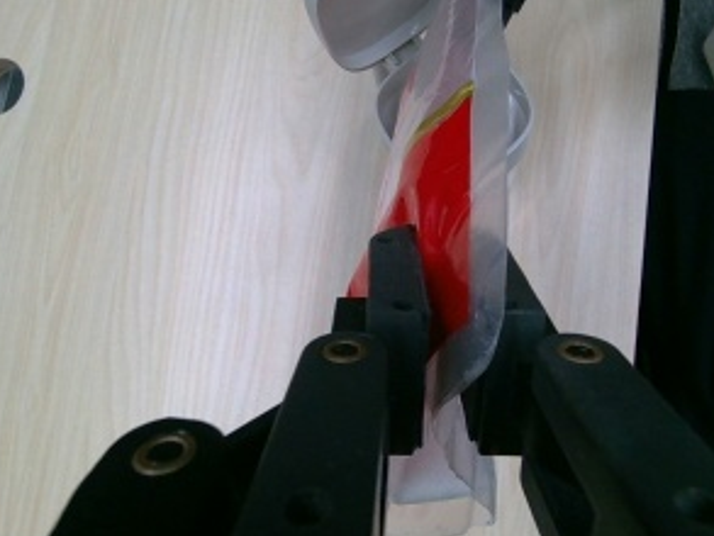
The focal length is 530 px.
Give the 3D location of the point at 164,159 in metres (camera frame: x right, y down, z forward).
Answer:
(-0.147, -0.083, 0.420)

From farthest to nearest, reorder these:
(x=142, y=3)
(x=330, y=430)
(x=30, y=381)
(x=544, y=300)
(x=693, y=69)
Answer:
(x=693, y=69) → (x=142, y=3) → (x=30, y=381) → (x=544, y=300) → (x=330, y=430)

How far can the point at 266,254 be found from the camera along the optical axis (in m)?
0.392

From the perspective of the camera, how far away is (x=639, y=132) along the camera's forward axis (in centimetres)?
35.0

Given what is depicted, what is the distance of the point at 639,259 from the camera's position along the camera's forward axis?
33.8 cm

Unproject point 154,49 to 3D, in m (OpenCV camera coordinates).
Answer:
(-0.160, -0.174, 0.436)

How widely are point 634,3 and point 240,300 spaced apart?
35.5 centimetres

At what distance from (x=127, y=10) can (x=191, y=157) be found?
0.142 m

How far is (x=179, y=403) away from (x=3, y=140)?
0.263m

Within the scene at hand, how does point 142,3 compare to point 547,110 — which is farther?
point 142,3

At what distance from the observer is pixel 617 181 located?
0.348m

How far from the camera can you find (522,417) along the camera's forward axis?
0.083m

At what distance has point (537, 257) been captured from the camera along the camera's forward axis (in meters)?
0.352

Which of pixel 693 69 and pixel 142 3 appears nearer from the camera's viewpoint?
pixel 142 3

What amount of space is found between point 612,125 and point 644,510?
14.30 inches

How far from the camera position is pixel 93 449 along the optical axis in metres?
0.397

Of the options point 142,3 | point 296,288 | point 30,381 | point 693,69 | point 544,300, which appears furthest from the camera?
point 693,69

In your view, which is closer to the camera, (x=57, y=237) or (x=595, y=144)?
(x=595, y=144)

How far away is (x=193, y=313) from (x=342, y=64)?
21.8 centimetres

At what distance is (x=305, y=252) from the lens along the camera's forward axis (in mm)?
387

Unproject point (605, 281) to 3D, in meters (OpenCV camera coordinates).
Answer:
(0.166, 0.009, 0.341)

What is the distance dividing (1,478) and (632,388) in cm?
47.5

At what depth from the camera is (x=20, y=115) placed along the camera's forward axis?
1.483 ft
